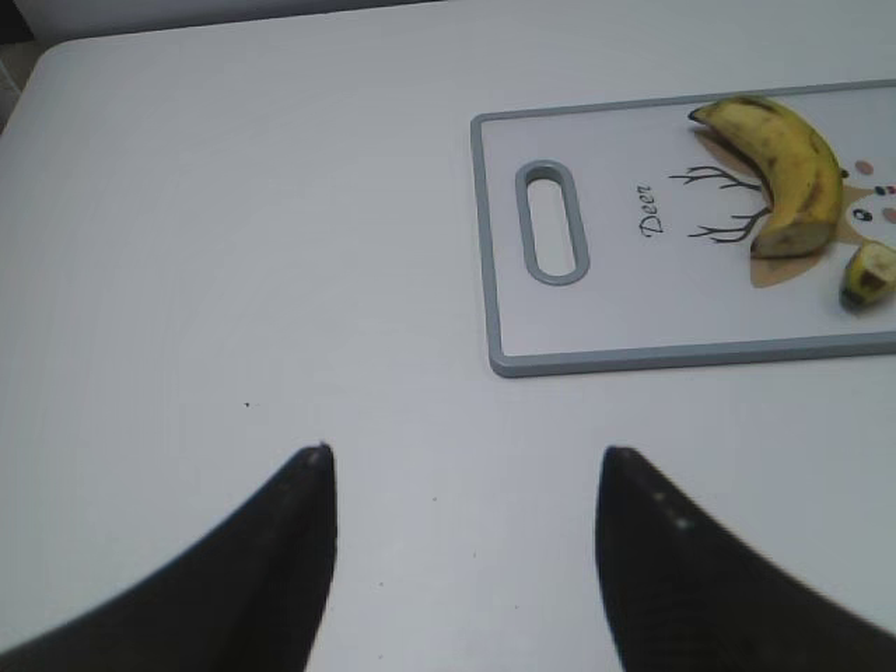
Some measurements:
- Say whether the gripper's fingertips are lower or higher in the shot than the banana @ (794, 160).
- The gripper's fingertips are lower in the shot.
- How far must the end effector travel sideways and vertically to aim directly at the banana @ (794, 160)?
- Shift it 8.0 in to the right and 0.5 in up.
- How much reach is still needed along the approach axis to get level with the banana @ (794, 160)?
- Around 12.7 in forward.
